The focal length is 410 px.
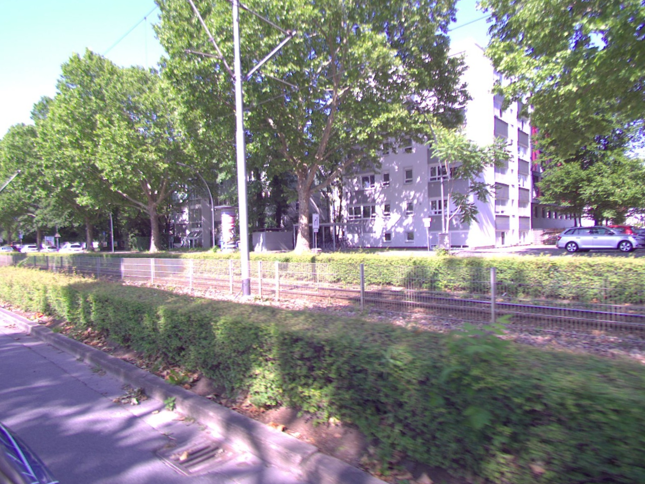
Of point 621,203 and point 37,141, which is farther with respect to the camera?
point 37,141

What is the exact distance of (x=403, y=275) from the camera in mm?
10784

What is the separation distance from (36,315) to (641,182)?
1761 inches

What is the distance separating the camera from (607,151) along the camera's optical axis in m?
35.8

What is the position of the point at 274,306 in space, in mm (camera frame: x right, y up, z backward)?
(-1079, -1421, -9492)

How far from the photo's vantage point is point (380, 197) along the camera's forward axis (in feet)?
130

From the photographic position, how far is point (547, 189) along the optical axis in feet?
127

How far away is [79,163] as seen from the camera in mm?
43723

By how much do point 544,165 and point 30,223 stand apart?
289 feet

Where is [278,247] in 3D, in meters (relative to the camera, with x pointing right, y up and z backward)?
(-4.26, -0.55, -40.62)

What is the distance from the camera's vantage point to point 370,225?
133ft

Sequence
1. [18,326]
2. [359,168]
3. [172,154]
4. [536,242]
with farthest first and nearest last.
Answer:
[172,154]
[536,242]
[359,168]
[18,326]

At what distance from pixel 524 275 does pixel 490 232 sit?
94.4 feet

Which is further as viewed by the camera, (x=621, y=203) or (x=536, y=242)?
(x=536, y=242)

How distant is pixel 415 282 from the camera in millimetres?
10671

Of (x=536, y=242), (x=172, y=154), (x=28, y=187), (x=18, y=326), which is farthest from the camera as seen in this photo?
(x=28, y=187)

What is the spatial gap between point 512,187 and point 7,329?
1599 inches

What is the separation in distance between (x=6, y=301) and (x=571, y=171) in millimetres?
39841

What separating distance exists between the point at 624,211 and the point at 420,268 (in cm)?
4214

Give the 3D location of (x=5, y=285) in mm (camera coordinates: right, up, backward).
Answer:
(-7389, -994, -10033)

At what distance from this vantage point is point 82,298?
633 cm

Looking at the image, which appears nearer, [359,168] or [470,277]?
[470,277]

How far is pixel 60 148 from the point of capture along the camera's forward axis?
43.9 meters
